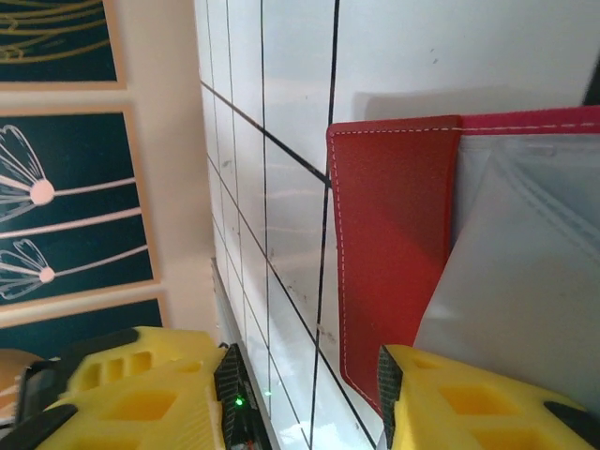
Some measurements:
Operator: how far is it pixel 127,382 to pixel 23,173
Answer in cm. Number only.
Robot: 61.1
Operator: how far is it pixel 412,305 to pixel 306,202
Answer in cm. Number only.
Robot: 9.9
Operator: how far is it pixel 517,284 to pixel 330,434
Answer in cm. Number only.
Robot: 18.0
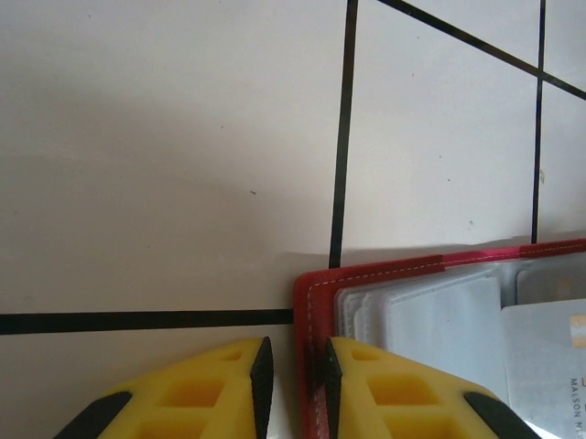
Operator: how far is it pixel 195,385 to pixel 266,72
Answer in cm. Number only.
Robot: 7.6
Operator: how far is it pixel 19,367 to pixel 358,94
Answer in cm. Number only.
Robot: 10.6
Operator: how far is it pixel 235,75 to pixel 167,40
Answer in cm. Number only.
Robot: 1.7
